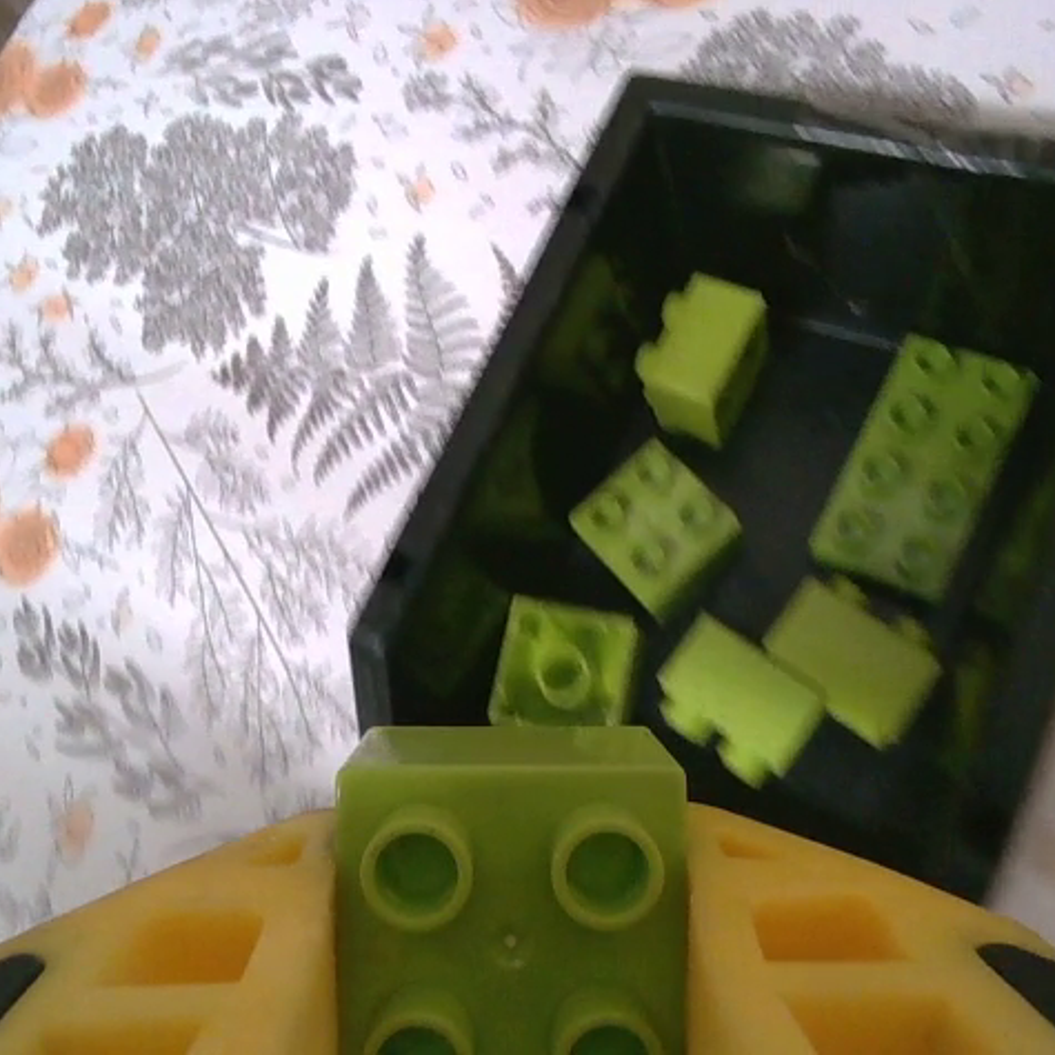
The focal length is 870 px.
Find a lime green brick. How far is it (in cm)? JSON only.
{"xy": [511, 856], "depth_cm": 7.5}
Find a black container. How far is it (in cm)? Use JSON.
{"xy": [1038, 254], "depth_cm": 17.5}
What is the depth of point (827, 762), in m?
0.21
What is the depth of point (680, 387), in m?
0.22
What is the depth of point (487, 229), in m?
0.29
